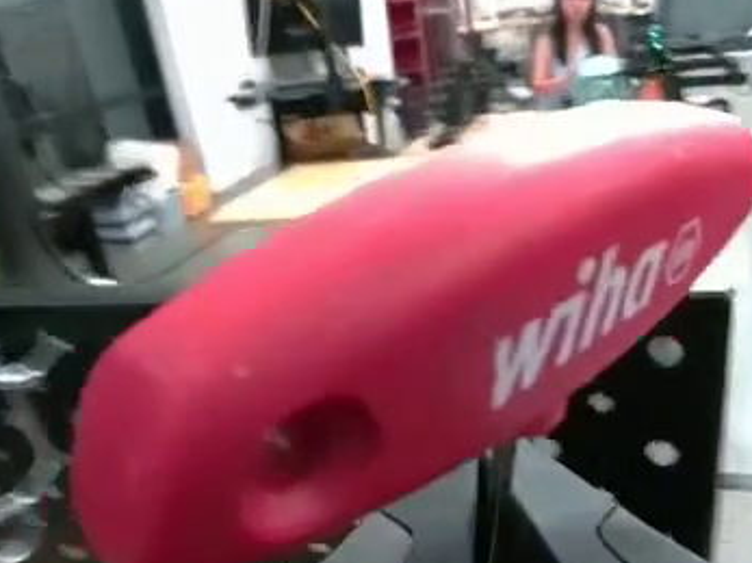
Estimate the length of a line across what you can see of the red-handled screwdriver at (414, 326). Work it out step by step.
Actual size ≈ 2.7 cm
Edges: (351, 194), (476, 454)
Size in the image = sqrt((476 - 351)^2 + (454 - 194)^2) = 288 px
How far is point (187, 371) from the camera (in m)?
0.054
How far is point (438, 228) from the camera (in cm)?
6.0
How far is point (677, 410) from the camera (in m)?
0.151
